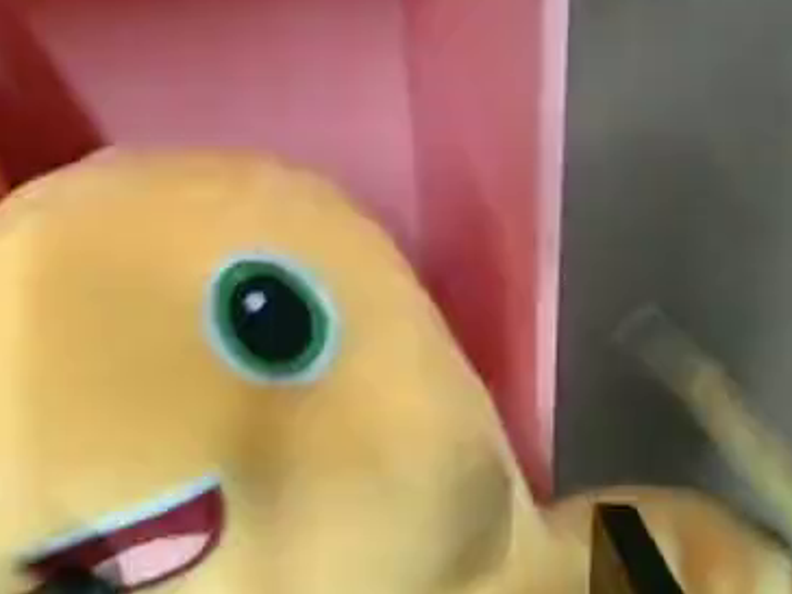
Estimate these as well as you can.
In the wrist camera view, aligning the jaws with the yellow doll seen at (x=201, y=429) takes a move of 0.8 in to the left and 1.1 in up.
